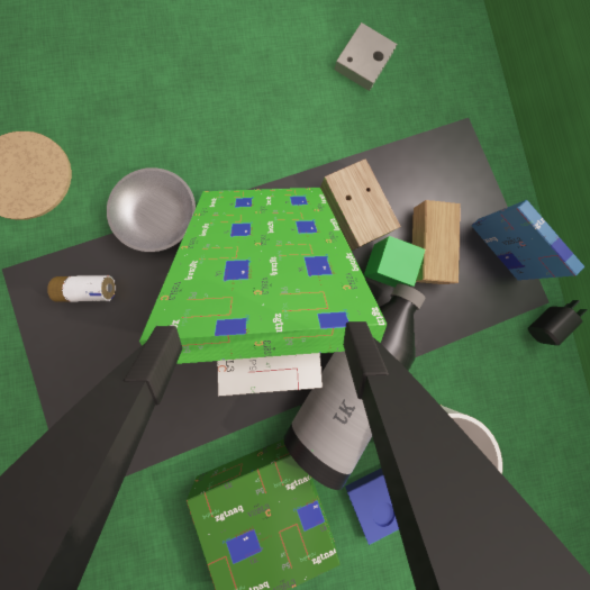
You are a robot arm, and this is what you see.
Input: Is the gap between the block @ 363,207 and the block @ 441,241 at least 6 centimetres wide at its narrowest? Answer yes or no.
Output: no
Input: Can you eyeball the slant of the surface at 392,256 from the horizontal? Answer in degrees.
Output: 0
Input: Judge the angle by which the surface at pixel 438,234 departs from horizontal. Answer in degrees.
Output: 0
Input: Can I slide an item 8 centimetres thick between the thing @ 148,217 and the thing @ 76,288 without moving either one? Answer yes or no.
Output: no
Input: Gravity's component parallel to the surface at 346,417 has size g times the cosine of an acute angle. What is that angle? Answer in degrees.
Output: 78
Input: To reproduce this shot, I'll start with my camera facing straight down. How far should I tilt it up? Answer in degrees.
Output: 5
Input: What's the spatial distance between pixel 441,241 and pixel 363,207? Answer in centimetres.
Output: 9
